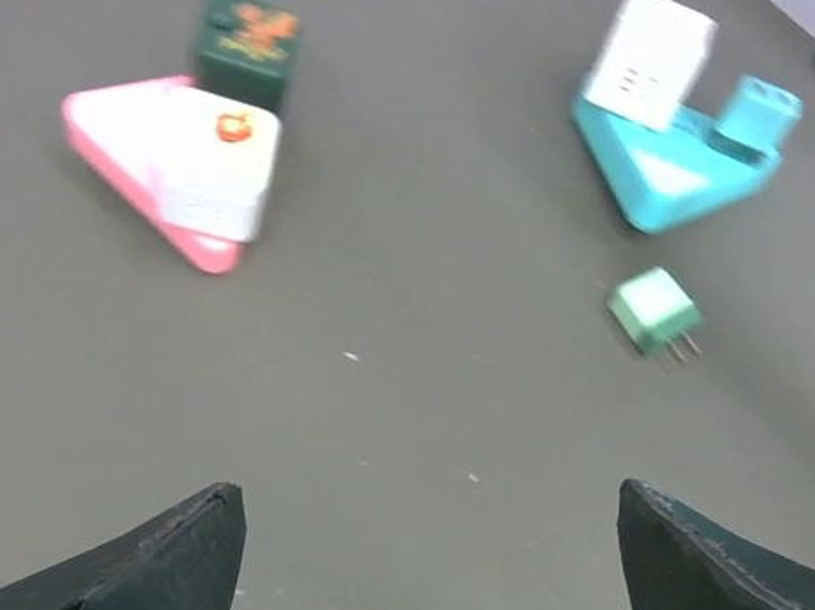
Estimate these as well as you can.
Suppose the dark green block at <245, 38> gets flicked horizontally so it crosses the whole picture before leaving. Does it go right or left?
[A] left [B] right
B
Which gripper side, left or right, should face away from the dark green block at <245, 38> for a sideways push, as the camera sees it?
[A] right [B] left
A
